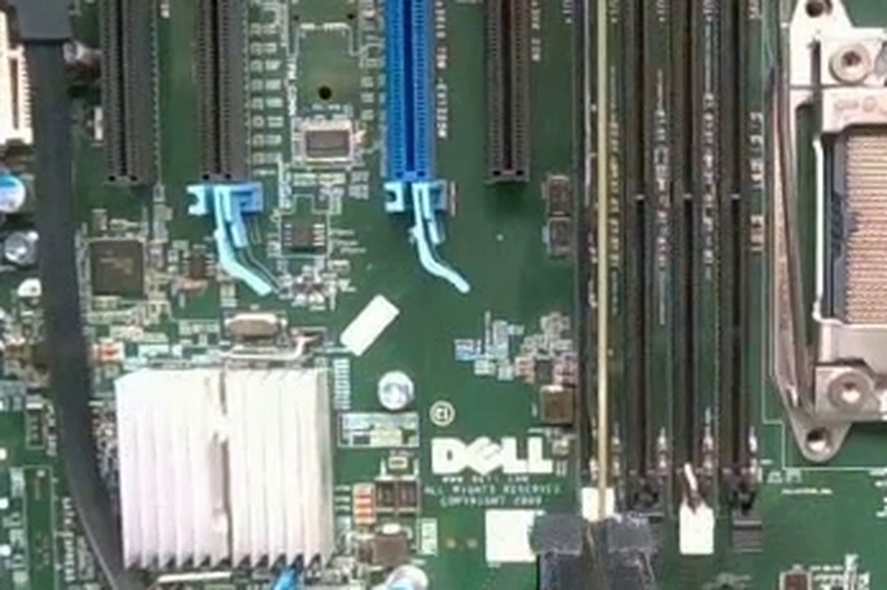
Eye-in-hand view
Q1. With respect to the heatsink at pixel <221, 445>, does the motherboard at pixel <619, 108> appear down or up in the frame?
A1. up

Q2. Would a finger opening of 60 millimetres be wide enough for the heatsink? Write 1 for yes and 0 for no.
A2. 1

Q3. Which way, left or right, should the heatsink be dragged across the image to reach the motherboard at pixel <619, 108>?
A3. right

